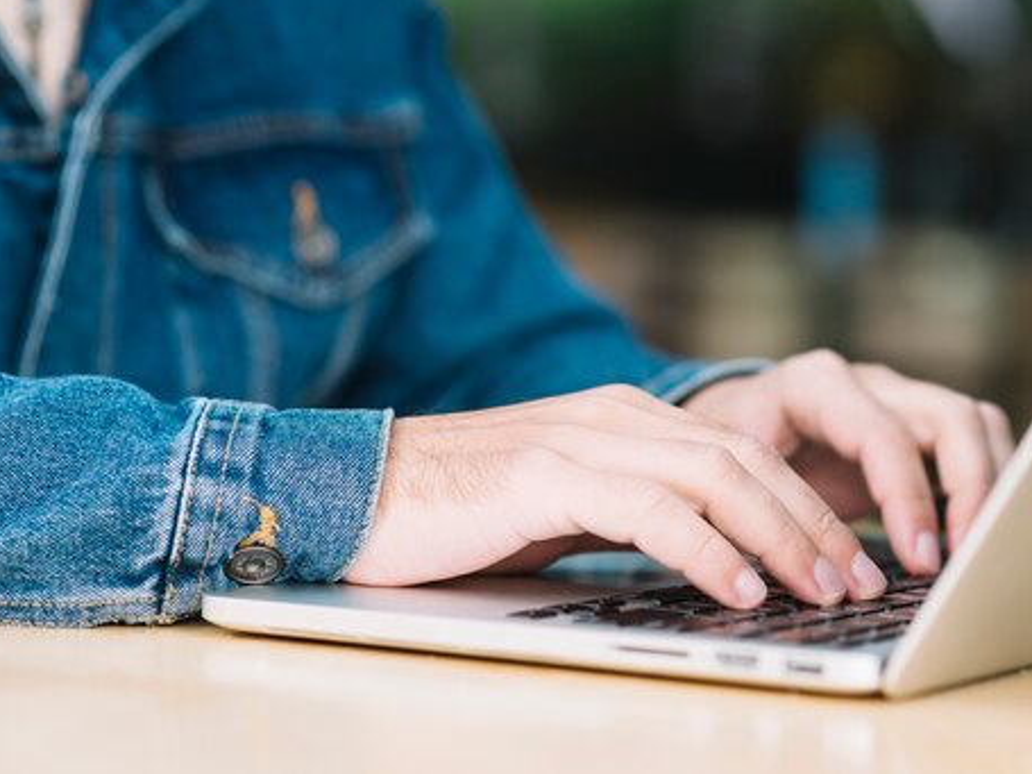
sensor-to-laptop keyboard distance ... 144cm.
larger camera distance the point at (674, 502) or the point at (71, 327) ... The point at (71, 327).
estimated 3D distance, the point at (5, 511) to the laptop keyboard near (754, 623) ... 34cm.
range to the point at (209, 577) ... 153cm.
